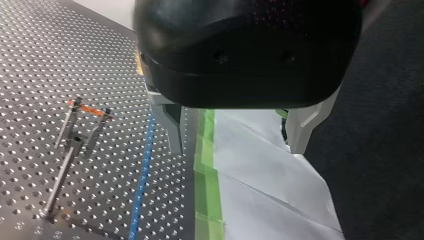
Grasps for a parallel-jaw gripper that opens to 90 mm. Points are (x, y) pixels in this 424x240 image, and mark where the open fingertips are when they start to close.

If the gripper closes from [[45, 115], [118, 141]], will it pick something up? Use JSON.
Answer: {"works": true}

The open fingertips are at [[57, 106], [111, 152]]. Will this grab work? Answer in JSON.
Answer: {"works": true}

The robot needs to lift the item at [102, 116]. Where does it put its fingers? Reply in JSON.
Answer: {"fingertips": [[37, 129], [120, 127]]}

